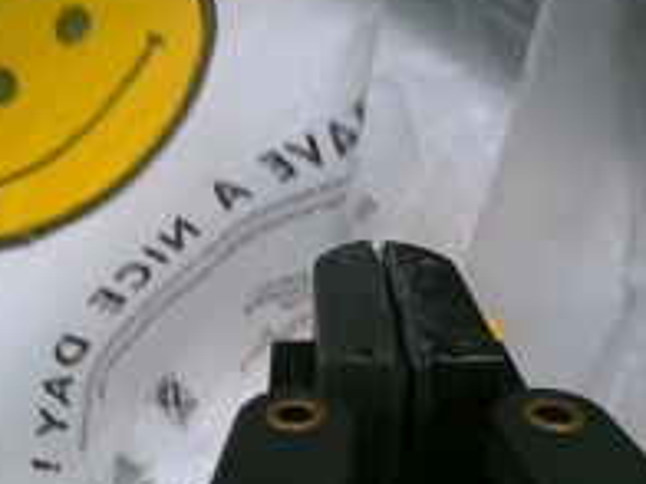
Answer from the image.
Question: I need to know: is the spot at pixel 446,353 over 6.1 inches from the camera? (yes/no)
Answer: no

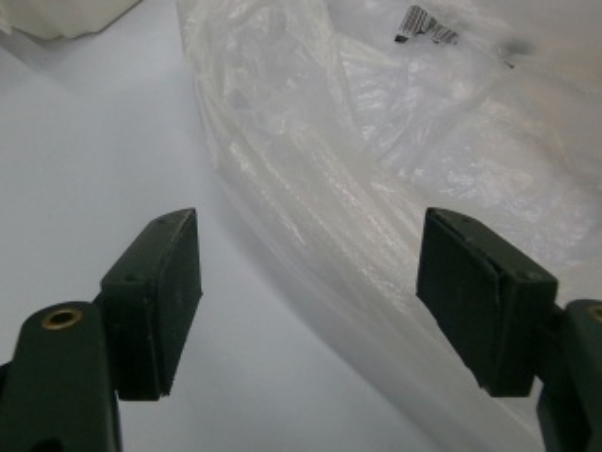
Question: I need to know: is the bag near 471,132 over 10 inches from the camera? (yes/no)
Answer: no

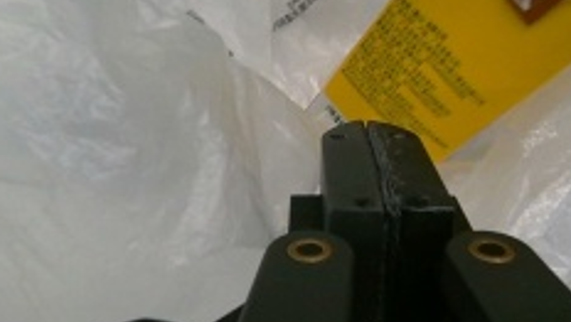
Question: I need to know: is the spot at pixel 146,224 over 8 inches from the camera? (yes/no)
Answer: no

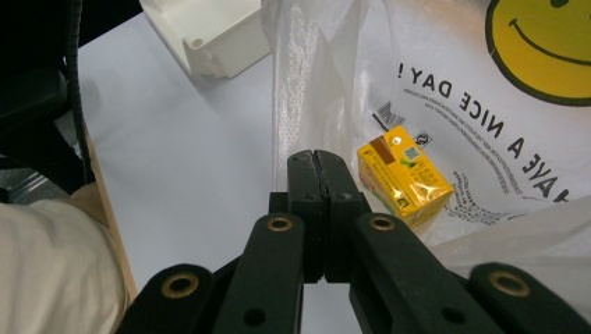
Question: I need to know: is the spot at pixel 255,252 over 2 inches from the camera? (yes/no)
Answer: yes

